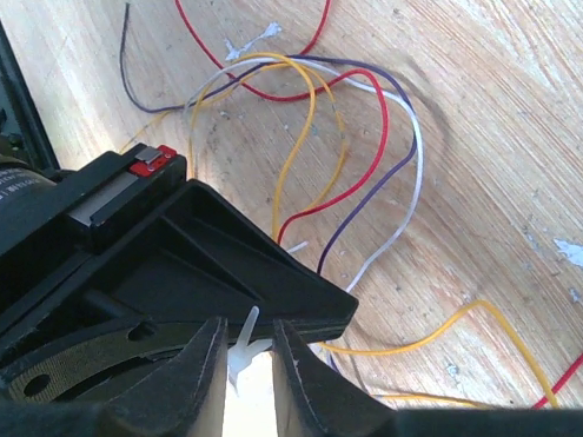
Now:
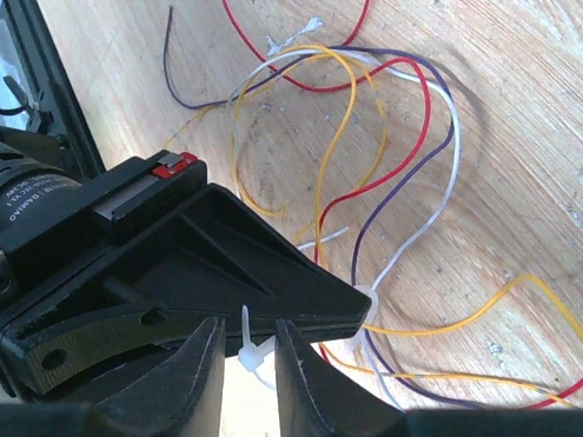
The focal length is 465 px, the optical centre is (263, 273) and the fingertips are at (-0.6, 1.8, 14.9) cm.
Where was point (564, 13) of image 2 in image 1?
[520, 32]
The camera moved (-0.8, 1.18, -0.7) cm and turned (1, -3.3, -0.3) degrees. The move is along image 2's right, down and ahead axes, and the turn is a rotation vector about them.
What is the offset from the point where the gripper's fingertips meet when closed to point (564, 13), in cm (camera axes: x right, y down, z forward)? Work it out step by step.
In image 1: (520, 32)
Lens distortion: small
Corrected for the turn = (520, 32) rotated by (-1, 3.3, 0.3) degrees = (555, 36)
Shift in y = 36 - 13 = 23 px
Pixels from centre = 36 - 273 = -237 px
Depth = (focal length * move down - pixels from centre * move ahead) / shift = (465 * 1.18 - (-237) * (-0.7)) / 23 = (548.7 - 165.9) / 23 = 382.8 / 23 = 16.6 cm
Right of the camera: about 10.9 cm
Down from the camera: about -9.4 cm
Offset = (right, down, depth) - fingertips = (10.9, -9.4, 16.6) - (-0.6, 1.8, 14.9) = (11.5, -11.2, 1.7) cm
Would closing now pinch that exact spot? no
